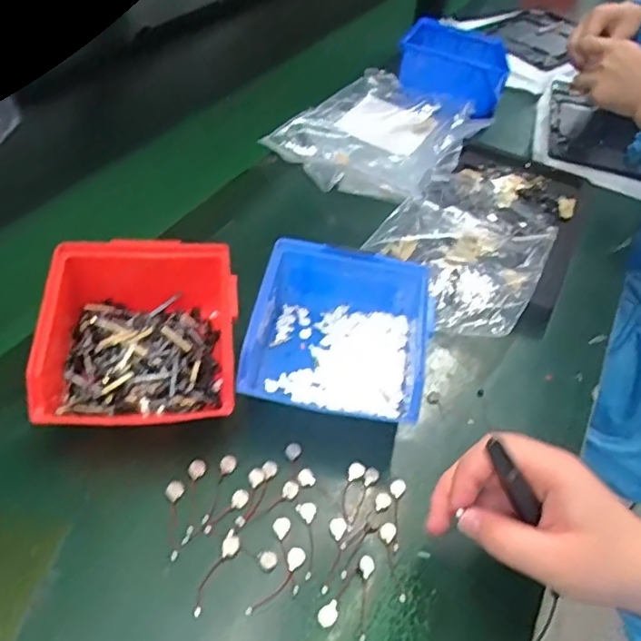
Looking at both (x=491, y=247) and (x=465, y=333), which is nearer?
(x=465, y=333)

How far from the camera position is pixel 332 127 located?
71.0 centimetres

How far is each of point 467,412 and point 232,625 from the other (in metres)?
0.21

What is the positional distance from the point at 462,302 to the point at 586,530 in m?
0.25

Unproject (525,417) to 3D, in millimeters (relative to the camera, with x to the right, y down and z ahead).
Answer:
(155, 73, 455)

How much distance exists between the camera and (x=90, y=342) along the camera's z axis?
435mm

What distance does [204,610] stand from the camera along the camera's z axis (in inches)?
13.04

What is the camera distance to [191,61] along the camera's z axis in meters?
1.33

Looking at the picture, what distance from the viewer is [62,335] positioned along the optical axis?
1.383 ft

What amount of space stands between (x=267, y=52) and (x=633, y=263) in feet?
2.92

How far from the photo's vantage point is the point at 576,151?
81.3 centimetres

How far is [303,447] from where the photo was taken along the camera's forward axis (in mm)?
409

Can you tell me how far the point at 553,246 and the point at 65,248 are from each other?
44.2cm

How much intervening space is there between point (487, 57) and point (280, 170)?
0.35m

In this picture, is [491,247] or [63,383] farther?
[491,247]

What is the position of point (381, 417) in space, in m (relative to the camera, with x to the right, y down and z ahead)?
(0.042, 0.066, 0.411)

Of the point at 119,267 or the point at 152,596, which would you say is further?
the point at 119,267

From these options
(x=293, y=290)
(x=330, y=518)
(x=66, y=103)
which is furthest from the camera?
(x=66, y=103)

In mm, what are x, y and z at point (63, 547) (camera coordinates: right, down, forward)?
(-148, 130, 346)

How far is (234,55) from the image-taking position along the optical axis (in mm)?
1321

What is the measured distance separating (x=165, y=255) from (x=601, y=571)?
0.34m

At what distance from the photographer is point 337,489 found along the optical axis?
0.39 m

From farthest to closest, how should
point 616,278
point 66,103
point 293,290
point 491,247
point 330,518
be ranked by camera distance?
1. point 66,103
2. point 616,278
3. point 491,247
4. point 293,290
5. point 330,518
